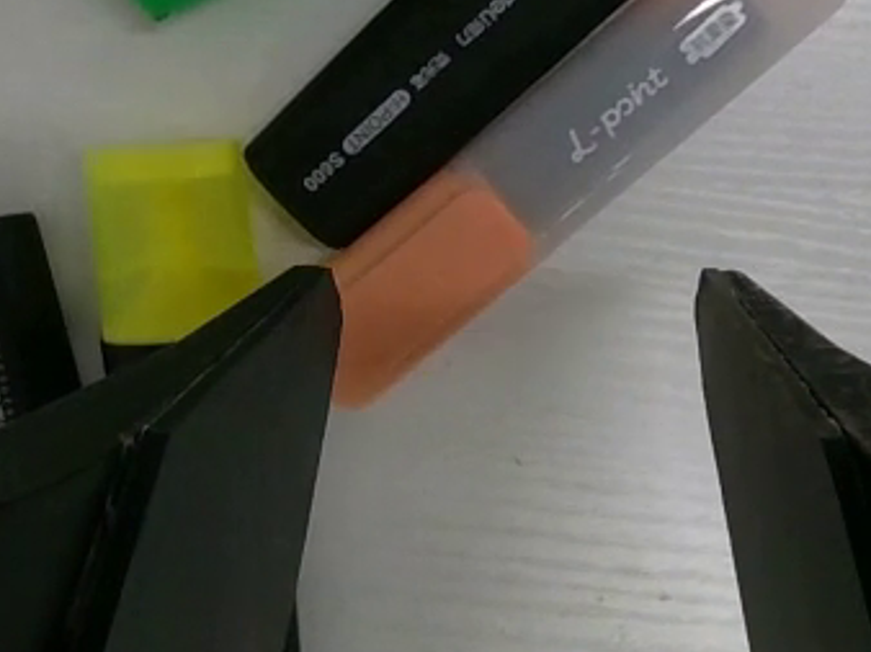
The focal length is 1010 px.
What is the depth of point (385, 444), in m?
0.18
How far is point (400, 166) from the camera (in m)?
0.17
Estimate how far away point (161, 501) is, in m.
0.08
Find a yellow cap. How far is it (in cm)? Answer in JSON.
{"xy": [176, 261], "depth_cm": 16.6}
